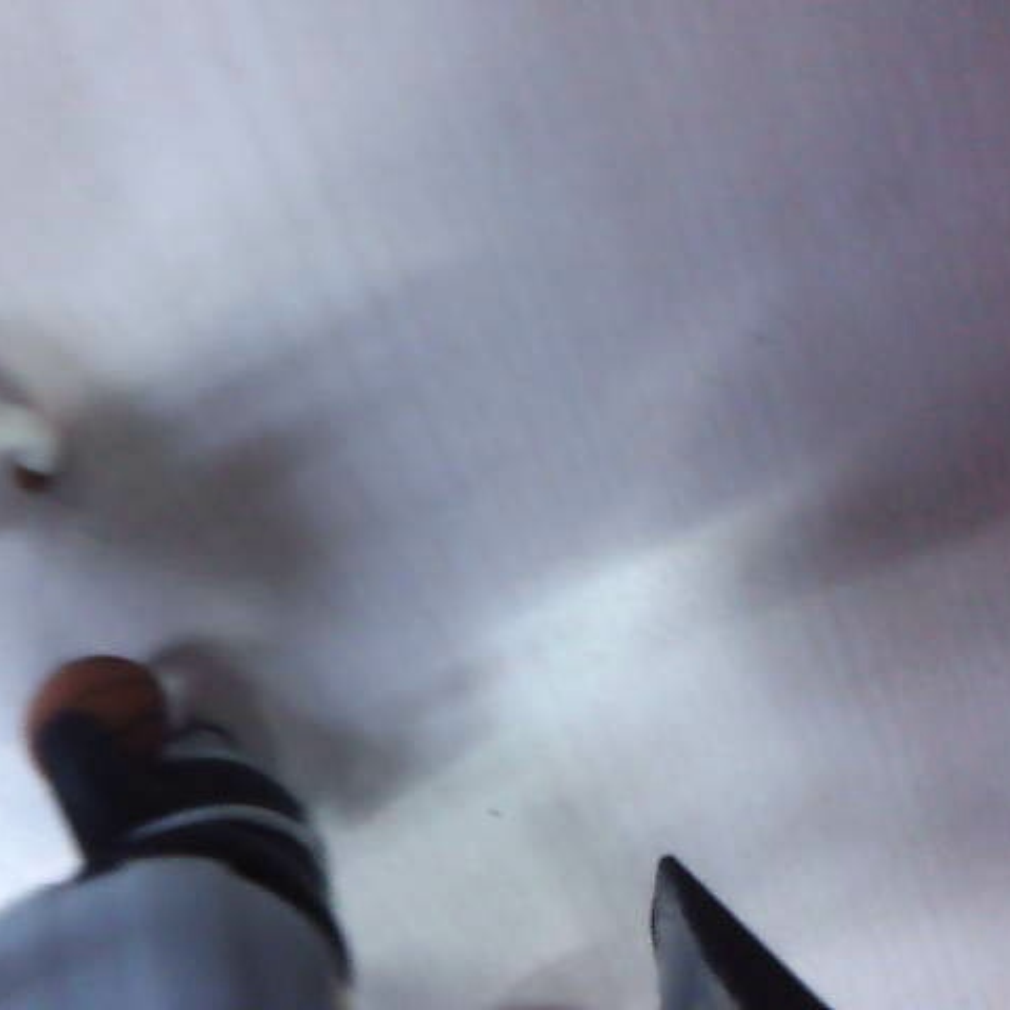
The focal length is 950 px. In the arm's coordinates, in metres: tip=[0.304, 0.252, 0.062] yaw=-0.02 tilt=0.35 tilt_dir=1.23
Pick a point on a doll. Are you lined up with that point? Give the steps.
Doll: pixel (186, 886)
Spot straight below the gripper: (286, 874)
Error right in the picture ≈ -0.008 m
Error up in the picture ≈ 0.011 m
Picture right, in the arm's axes = (cos(yaw), sin(yaw)) = (cos(-0.02), sin(-0.02)) = (1.000, -0.020)
Picture up, in the arm's axes = (-sin(yaw), cos(yaw)) = (0.020, 1.000)
Move = error right · picture right + error up · picture up = -0.008 · (1.000, -0.020) + 0.011 · (0.020, 1.000) = (-0.008, 0.011) m
Goal = tip + move = (0.304, 0.252) + (-0.008, 0.011) = (0.296, 0.263) m
Length of the move = √((-0.008)² + 0.011²) = 0.014 m
Lined up (within 0.02 m)? 0.014 < 0.02, so yes
